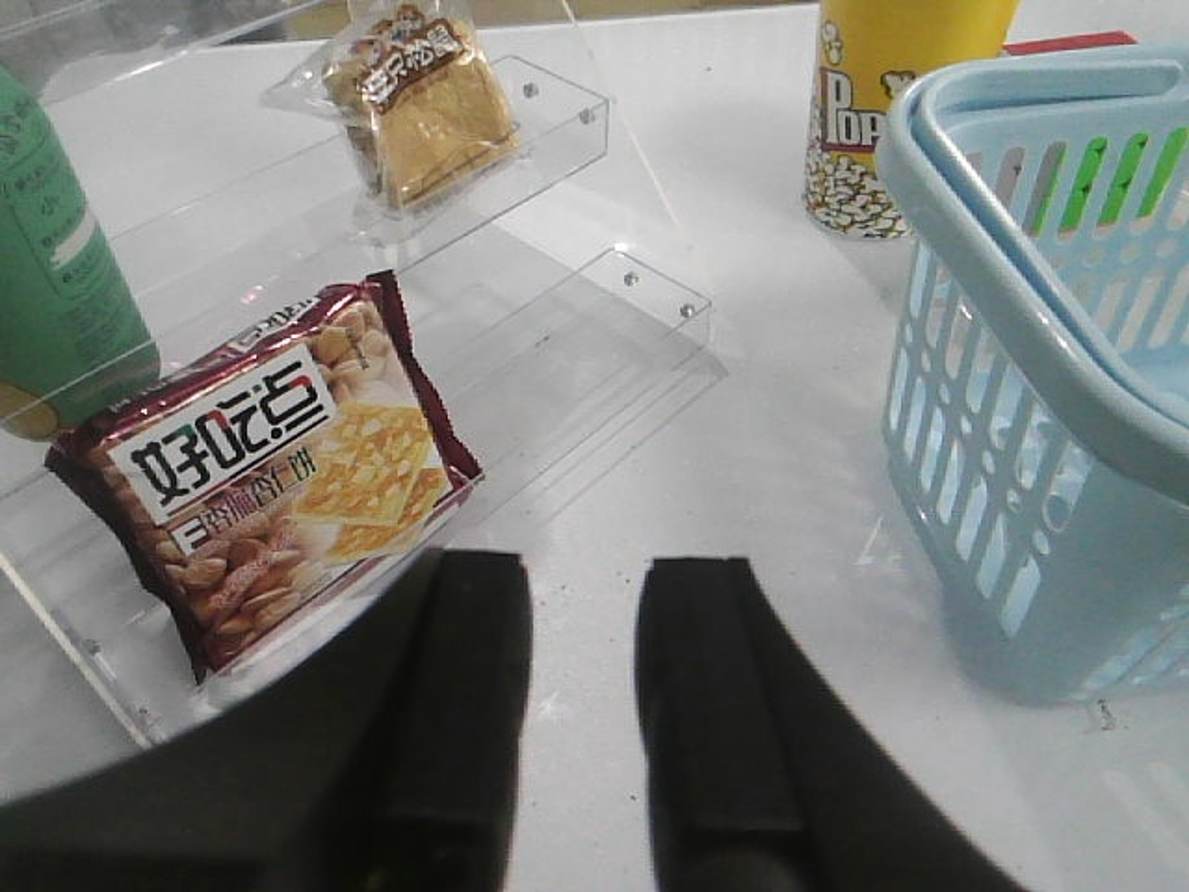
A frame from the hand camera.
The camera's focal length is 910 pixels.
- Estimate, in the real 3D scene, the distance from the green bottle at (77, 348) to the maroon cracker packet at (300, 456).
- Between the green bottle at (77, 348) and the maroon cracker packet at (300, 456), the distance is 88 mm.
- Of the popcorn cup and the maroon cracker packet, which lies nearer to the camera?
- Looking at the popcorn cup and the maroon cracker packet, what sits nearer the lens is the maroon cracker packet.
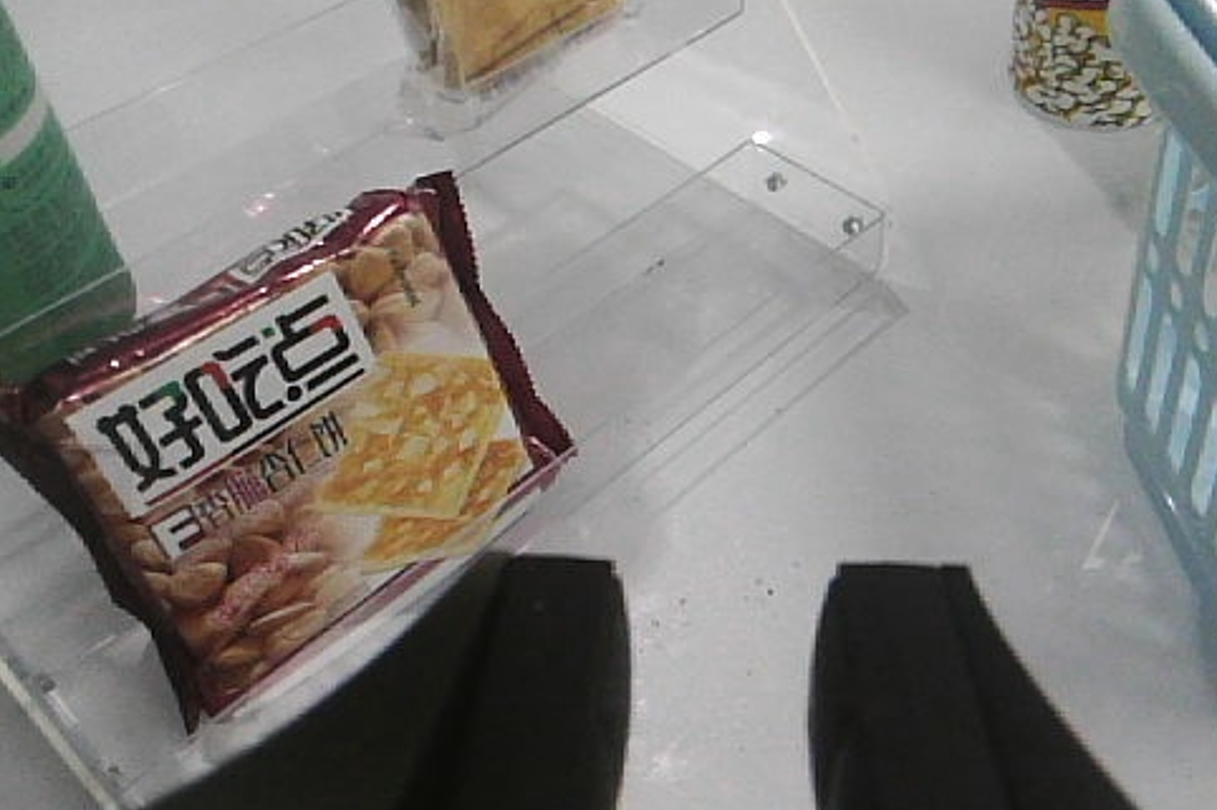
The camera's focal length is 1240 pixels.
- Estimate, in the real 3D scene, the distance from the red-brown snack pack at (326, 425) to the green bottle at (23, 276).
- Between the red-brown snack pack at (326, 425) and the green bottle at (23, 276), the distance is 88 mm.
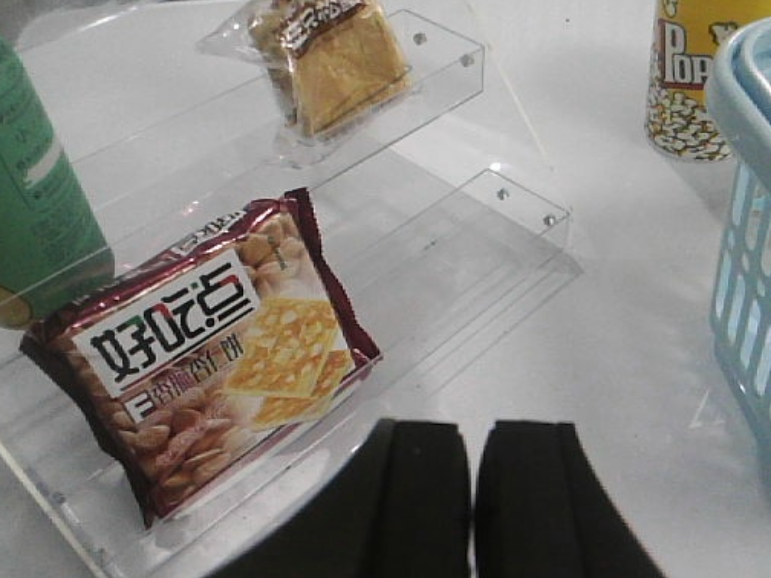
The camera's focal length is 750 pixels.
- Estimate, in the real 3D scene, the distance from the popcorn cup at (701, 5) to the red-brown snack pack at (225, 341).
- Between the popcorn cup at (701, 5) and the red-brown snack pack at (225, 341), the distance is 380 mm.
